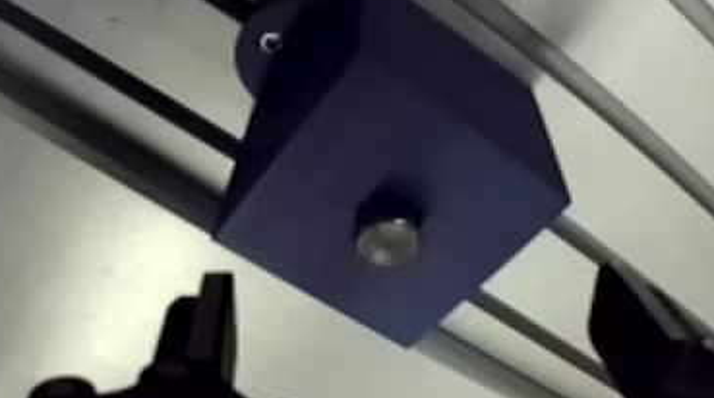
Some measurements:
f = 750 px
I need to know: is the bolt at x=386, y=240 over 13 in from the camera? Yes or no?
no
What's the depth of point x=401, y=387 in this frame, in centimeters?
about 34.0 cm
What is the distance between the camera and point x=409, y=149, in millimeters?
about 194 mm
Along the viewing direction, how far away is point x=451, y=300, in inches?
about 8.8 in
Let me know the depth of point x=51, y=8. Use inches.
about 9.7 in
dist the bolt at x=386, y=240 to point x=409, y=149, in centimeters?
about 2.5 cm
